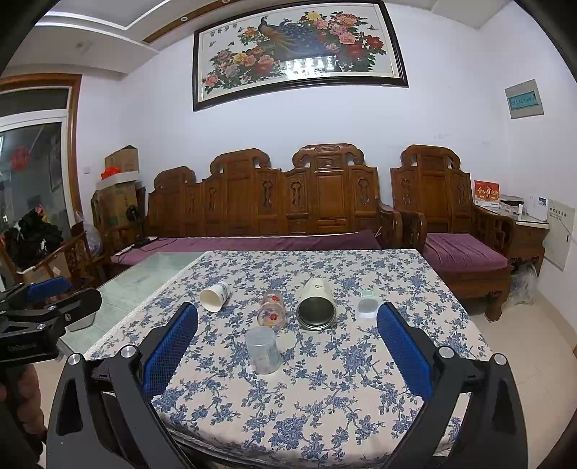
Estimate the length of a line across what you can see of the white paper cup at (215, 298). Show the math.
True size ~ 6.9 cm
Opposite edges: (210, 286), (221, 309)
Apparent size = sqrt((221 - 210)**2 + (309 - 286)**2) = 25 px
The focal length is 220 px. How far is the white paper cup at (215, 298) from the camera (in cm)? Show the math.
Distance = focal length * true size / apparent size = 220 * 6.9 / 25 = 60.7 cm
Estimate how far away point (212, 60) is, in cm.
142.3
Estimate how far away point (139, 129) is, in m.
1.802
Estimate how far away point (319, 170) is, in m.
1.554
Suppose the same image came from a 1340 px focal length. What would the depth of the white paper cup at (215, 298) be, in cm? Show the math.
Distance = focal length * true size / apparent size = 1340 * 6.9 / 25 = 369.8 cm
